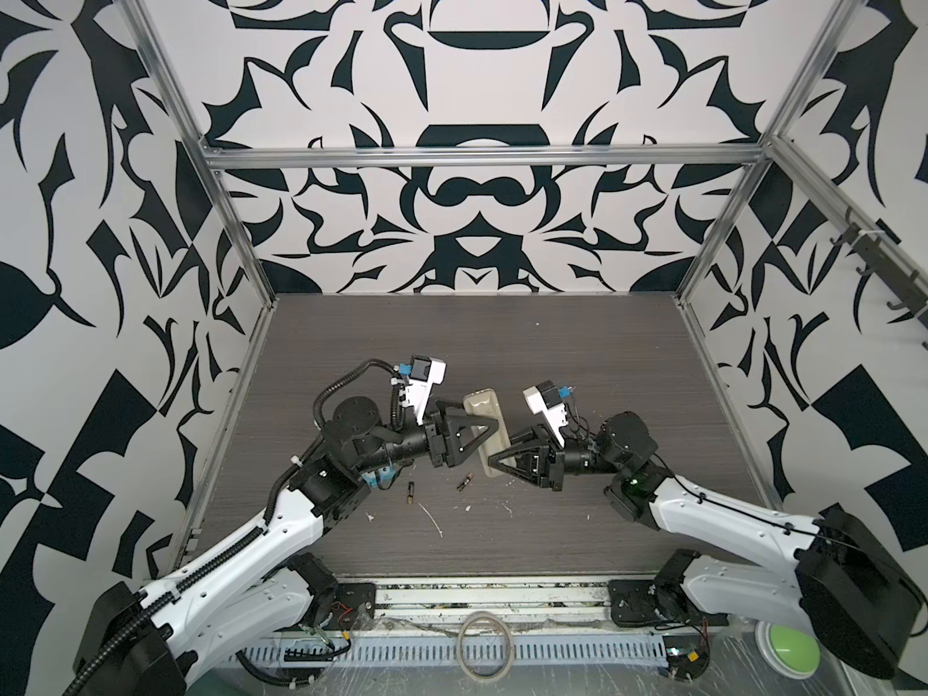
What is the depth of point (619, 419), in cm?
60.3
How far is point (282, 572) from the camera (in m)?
0.64
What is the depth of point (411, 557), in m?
0.82
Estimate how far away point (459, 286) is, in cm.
126.1
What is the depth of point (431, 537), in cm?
83.3
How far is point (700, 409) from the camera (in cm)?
101.4
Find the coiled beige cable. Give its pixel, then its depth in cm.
(485, 613), 76.8 cm
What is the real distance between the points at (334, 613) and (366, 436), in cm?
41.4
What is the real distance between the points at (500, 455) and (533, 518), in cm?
29.2
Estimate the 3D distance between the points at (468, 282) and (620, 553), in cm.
75.6
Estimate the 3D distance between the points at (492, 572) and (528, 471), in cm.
27.1
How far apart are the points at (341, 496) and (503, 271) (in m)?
0.83
